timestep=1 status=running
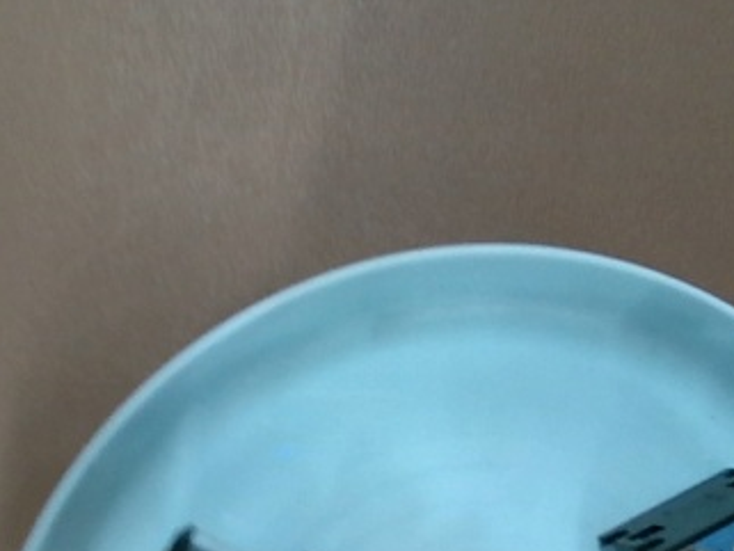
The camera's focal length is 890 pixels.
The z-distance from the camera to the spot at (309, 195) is 182 millimeters.
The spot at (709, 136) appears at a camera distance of 190 millimeters.
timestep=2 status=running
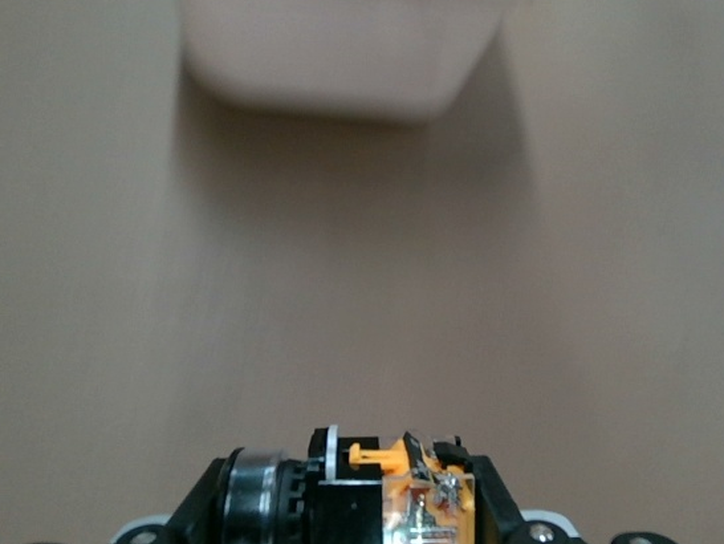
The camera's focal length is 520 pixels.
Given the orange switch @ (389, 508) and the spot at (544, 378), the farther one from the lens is the spot at (544, 378).
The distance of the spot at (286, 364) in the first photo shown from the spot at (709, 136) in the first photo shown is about 101 millimeters.
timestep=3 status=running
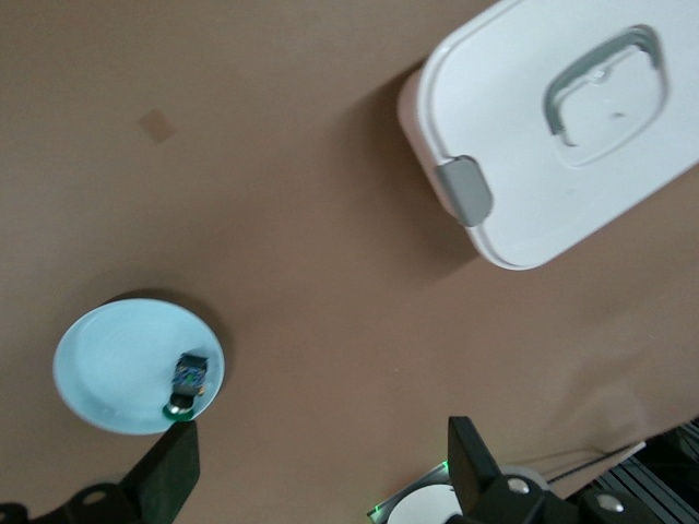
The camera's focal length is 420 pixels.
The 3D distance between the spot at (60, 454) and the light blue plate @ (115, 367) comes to 145 millimeters.
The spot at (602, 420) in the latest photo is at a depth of 744 millimeters.
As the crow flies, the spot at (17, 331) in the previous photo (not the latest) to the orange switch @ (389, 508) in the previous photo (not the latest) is 232 millimeters.
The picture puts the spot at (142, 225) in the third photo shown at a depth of 472 millimeters.
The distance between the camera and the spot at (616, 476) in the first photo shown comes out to 177 millimeters.
